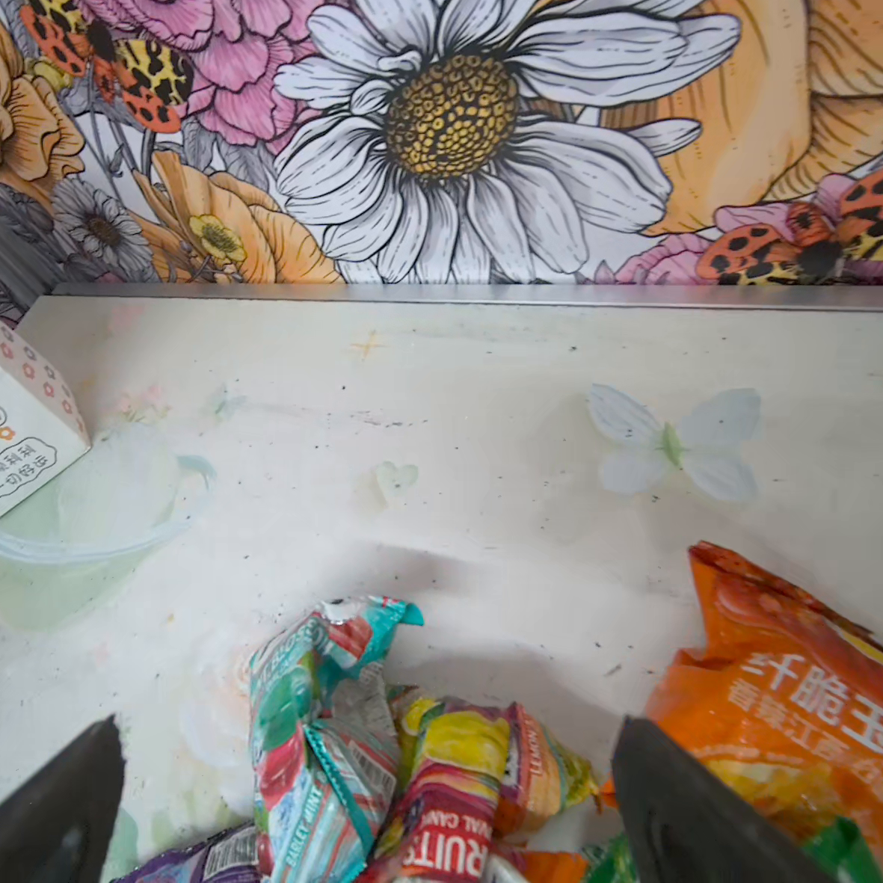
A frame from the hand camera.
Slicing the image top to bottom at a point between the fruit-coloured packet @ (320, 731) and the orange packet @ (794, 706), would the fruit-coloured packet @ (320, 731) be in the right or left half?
Left.
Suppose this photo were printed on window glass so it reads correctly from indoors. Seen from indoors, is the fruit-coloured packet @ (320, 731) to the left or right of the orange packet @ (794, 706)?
Left.
